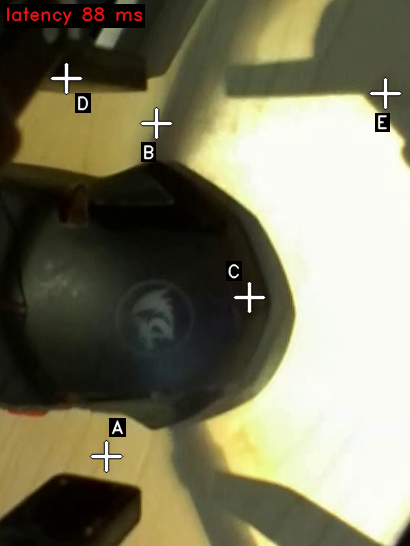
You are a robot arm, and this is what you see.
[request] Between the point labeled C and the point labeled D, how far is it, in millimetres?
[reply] Roughly 75 mm
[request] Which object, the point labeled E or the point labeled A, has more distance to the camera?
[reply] The point labeled A
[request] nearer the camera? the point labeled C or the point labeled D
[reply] The point labeled D
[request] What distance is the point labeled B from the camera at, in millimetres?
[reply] Roughly 199 mm
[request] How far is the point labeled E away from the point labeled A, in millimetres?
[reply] Roughly 133 mm
